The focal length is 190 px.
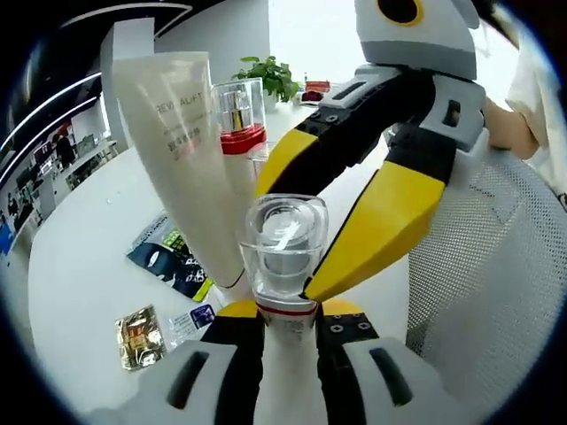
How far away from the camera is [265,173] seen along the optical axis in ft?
0.254

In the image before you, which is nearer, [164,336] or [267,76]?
[164,336]

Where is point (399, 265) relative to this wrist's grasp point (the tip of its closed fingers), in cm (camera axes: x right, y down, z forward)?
(12.5, 0.8, 5.0)

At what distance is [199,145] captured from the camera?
0.267 feet

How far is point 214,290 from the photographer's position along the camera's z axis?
16.1cm

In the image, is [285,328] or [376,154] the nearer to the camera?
[285,328]

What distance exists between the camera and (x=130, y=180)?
14.64 inches

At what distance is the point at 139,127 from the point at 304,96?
1464mm

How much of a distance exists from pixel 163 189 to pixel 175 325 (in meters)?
0.137

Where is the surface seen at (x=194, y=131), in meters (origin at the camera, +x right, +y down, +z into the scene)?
(-0.045, -0.039, 0.076)

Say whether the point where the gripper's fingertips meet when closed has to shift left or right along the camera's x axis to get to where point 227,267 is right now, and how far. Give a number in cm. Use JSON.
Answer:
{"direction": "left", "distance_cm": 4.0}

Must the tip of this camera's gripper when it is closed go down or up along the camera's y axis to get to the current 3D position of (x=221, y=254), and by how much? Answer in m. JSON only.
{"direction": "up", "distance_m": 0.023}

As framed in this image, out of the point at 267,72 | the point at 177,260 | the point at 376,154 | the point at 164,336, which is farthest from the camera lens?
the point at 267,72

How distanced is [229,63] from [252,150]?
9.407 ft

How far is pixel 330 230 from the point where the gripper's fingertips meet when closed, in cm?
11.4

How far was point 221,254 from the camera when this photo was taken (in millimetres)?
113

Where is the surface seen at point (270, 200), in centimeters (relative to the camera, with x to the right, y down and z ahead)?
(-0.6, -0.4, 6.7)

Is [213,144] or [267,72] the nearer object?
[213,144]

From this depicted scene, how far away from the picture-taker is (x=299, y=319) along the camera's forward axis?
77 millimetres

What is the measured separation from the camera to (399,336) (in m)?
0.116

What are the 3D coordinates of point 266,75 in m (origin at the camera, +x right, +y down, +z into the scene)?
(-0.107, -0.674, 0.743)

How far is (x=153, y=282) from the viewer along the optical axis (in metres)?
0.161

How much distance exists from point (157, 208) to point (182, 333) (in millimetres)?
228

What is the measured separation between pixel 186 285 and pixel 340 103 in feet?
0.664

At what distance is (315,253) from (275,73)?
989mm

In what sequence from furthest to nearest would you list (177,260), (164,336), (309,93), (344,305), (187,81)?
(309,93)
(177,260)
(164,336)
(344,305)
(187,81)

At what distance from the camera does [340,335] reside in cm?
6.5
